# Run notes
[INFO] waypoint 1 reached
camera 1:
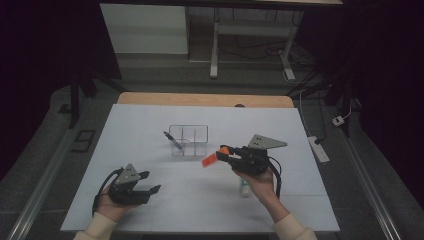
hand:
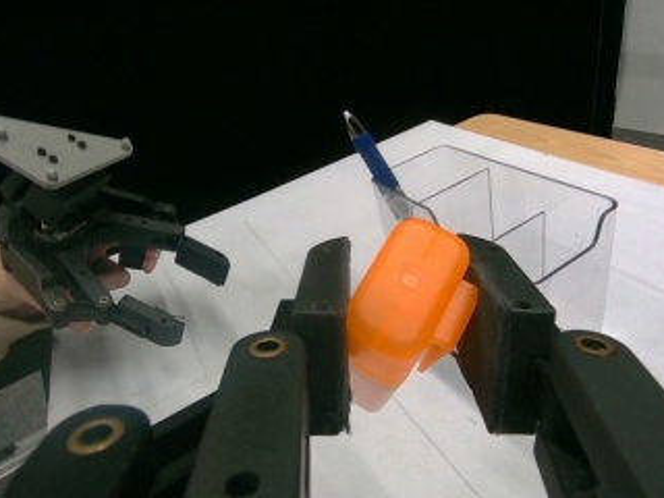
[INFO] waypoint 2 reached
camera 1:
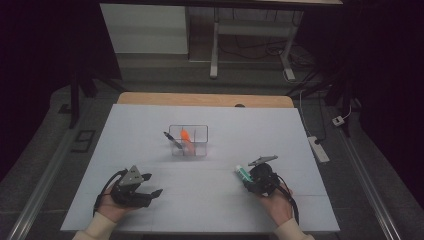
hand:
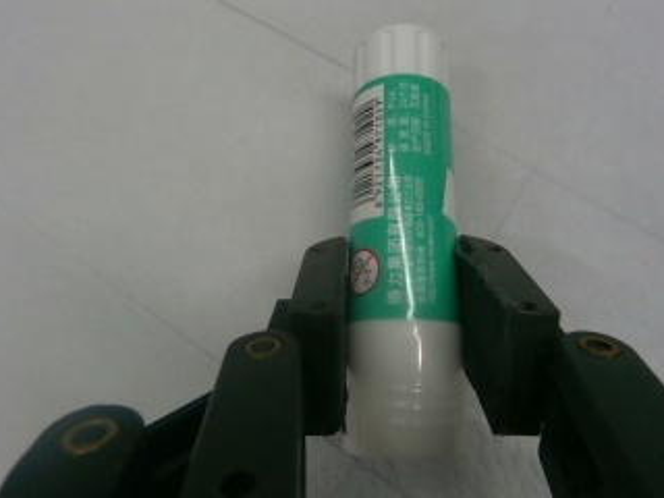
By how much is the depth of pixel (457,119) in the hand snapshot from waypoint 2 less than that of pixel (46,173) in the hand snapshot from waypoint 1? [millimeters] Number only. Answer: 131
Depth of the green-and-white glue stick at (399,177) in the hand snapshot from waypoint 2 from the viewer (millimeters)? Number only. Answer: 90
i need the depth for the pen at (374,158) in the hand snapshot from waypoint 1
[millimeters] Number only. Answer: 269
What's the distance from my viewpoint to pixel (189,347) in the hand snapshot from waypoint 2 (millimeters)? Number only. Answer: 124
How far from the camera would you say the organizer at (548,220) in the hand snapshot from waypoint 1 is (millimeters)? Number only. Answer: 240
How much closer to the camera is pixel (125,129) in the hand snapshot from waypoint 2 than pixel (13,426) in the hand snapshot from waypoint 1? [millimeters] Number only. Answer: 1106
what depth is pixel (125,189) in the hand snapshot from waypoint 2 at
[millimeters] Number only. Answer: 137
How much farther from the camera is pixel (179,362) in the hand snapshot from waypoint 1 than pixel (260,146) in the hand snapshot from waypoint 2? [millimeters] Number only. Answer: 205
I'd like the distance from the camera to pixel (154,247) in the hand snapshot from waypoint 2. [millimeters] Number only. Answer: 132
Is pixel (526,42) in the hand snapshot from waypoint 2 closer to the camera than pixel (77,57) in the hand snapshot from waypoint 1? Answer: Yes
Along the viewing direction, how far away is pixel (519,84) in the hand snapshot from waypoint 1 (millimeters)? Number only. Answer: 1186
